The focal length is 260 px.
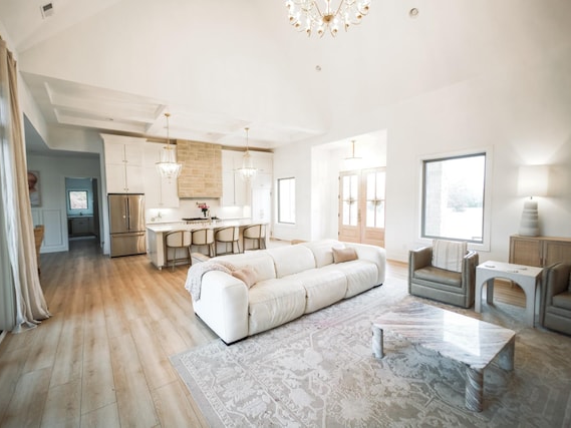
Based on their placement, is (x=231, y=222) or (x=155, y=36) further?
(x=231, y=222)

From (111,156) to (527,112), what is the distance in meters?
8.56

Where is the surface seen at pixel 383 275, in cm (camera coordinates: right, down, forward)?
(161, 101, 435)

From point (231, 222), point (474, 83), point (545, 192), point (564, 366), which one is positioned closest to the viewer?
point (564, 366)

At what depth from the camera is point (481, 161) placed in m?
4.93

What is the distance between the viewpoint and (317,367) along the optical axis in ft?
7.48

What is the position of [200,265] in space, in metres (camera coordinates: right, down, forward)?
(-1.05, 0.63, 3.13)

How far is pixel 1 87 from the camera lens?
8.65 ft

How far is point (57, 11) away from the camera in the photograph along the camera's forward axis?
2.98 metres

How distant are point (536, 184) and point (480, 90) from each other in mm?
1879

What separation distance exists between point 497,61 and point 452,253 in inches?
128

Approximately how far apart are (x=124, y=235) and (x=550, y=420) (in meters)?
7.70

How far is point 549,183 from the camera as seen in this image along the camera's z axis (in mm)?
4111

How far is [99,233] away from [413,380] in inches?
389

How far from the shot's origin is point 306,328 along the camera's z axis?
9.72ft

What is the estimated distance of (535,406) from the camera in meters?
1.89

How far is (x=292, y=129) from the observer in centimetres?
711

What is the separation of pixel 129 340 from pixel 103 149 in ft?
18.9

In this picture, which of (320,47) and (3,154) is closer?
(3,154)

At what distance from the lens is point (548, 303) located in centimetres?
291

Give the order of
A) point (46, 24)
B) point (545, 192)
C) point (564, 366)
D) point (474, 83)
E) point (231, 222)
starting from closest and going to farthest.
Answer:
point (564, 366)
point (46, 24)
point (545, 192)
point (474, 83)
point (231, 222)

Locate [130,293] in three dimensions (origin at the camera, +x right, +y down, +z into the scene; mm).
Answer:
(-2491, 1275, 4047)

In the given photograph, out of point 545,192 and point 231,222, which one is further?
point 231,222
